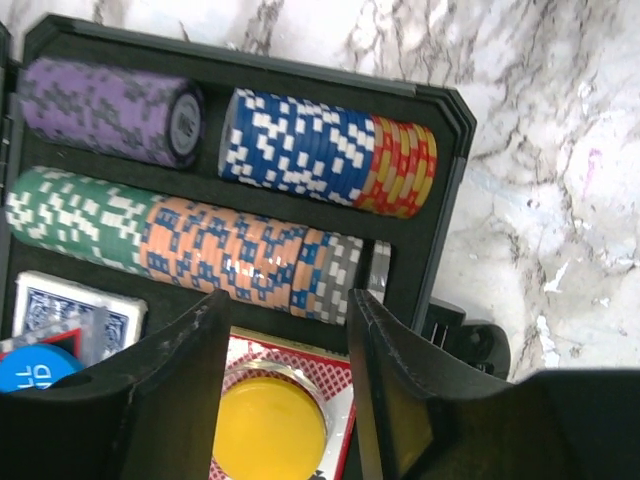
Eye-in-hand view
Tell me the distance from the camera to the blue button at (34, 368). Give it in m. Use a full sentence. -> Along the camera's viewing axis, the blue button at (34, 368) is 0.191 metres out.
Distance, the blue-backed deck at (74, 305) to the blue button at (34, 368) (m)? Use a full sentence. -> In the real scene, the blue-backed deck at (74, 305) and the blue button at (34, 368) are separated by 0.032 metres, point to point.
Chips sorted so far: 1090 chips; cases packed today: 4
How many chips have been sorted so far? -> So far, 1090 chips have been sorted.
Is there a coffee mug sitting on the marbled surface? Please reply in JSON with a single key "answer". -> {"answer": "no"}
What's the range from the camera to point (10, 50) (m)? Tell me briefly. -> Point (10, 50) lies at roughly 0.202 metres from the camera.
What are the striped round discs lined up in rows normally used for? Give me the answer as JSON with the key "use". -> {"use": "placing bets in games such as poker"}
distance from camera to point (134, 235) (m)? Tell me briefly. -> The camera sees point (134, 235) at a depth of 0.182 metres.
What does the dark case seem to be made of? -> The dark case seems to be made of black plastic.
